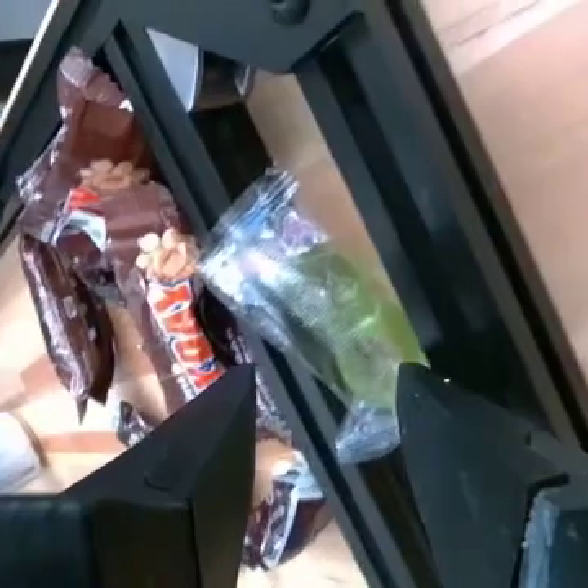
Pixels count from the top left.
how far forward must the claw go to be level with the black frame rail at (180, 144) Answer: about 1.7 in
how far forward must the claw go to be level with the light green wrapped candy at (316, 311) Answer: about 0.8 in
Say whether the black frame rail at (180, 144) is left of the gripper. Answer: yes
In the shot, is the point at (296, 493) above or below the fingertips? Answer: below
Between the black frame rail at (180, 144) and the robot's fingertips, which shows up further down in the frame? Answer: the robot's fingertips
